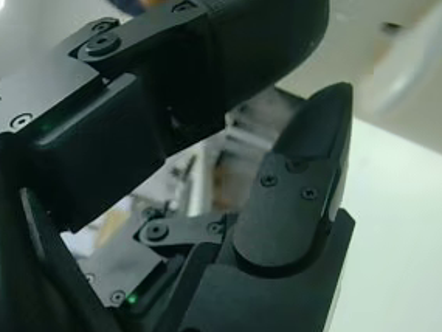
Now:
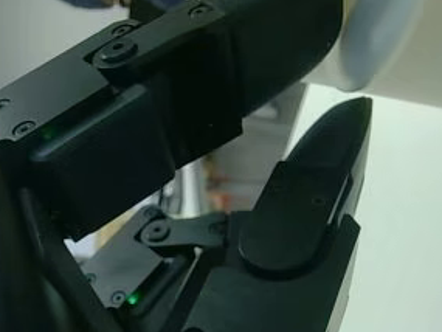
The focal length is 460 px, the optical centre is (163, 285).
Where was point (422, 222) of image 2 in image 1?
[411, 260]
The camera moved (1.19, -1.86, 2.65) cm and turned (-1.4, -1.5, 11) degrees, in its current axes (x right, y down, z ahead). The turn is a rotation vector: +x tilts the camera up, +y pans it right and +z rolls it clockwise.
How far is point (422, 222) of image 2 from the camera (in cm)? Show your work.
Match in image 1: (411, 260)
Lens distortion: small
Corrected for the turn = (411, 260) rotated by (1.4, 1.5, -11) degrees = (417, 199)
Shift in y = 199 - 222 = -23 px
Pixels from centre = 199 - 285 = -86 px
Depth = (focal length * move down - pixels from centre * move ahead) / shift = (460 * (-1.86) - (-86) * 2.65) / (-23) = (-855.6 - (-227.9)) / (-23) = -627.7 / (-23) = 27.3 cm
